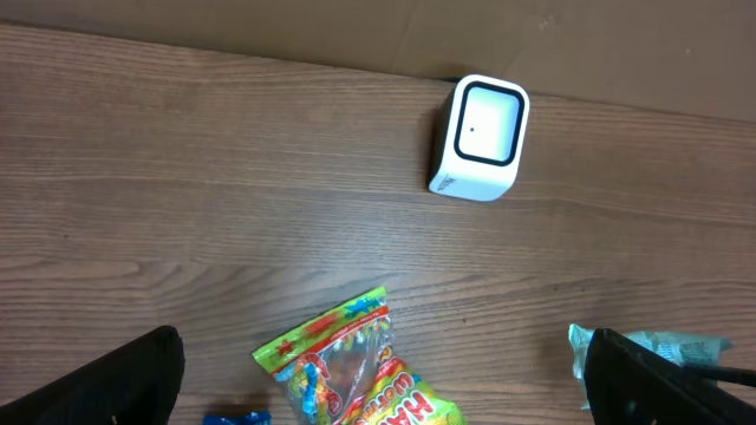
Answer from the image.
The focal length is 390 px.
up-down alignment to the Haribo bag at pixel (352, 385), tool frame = Down by 228 mm.
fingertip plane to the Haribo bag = 179 mm.
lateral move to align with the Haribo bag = Left by 25 mm.
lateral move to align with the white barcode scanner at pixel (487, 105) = Right by 117 mm.
